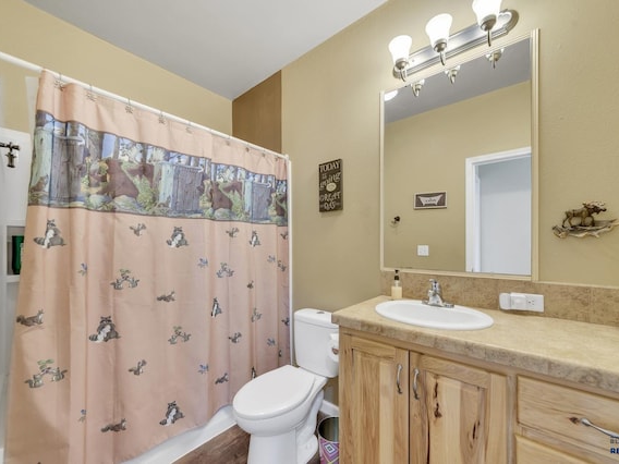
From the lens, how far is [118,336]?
1.30 m

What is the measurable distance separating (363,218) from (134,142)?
1.30 m

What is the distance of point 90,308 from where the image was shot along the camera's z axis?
1235mm

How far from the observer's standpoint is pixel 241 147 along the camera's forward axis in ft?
5.88

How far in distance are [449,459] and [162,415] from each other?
4.49 feet

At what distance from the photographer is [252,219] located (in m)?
1.86

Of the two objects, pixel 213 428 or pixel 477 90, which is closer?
pixel 477 90

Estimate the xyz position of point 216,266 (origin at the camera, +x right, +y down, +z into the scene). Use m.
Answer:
(-0.55, 0.21, 1.64)

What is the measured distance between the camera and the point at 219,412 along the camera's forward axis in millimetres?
1692

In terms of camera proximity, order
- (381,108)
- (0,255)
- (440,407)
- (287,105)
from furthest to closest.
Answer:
(287,105)
(381,108)
(0,255)
(440,407)

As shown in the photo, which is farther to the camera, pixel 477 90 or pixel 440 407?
pixel 477 90

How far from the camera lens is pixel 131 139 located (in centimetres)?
135

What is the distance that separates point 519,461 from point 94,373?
5.38ft

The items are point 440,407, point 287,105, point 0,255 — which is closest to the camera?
point 440,407

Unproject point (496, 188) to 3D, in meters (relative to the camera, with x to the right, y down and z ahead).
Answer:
(0.88, -0.20, 1.18)

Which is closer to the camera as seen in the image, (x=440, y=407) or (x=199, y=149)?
(x=440, y=407)

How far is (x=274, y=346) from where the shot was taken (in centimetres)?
196

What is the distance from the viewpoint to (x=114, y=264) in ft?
4.25

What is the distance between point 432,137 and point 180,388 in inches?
76.1

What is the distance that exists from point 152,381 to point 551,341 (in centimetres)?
172

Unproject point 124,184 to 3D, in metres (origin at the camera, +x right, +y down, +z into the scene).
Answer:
(-0.88, -0.23, 1.33)

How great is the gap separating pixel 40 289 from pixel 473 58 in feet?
7.09

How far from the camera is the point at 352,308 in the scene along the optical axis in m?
1.24
